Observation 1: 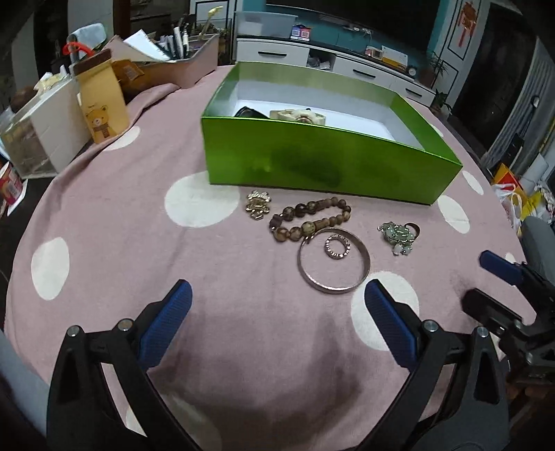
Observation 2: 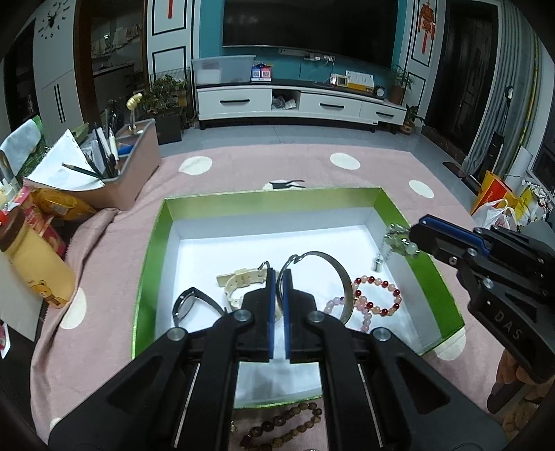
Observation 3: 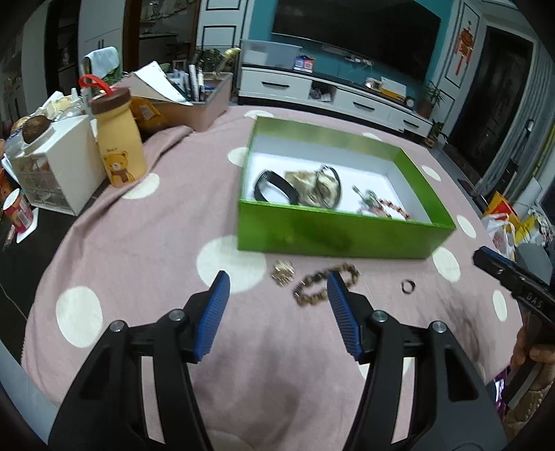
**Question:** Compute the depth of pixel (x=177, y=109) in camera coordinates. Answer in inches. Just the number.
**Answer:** 13.5

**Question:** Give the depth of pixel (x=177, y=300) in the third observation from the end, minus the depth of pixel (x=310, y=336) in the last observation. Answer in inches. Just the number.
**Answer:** -3.4

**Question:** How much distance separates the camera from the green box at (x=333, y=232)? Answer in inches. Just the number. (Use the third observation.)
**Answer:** 8.1

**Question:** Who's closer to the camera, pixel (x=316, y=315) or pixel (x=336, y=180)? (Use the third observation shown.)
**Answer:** pixel (x=316, y=315)

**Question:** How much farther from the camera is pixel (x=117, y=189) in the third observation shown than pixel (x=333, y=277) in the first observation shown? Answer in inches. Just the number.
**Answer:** 3.2

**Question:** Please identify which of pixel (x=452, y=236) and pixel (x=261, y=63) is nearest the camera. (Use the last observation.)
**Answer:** pixel (x=452, y=236)

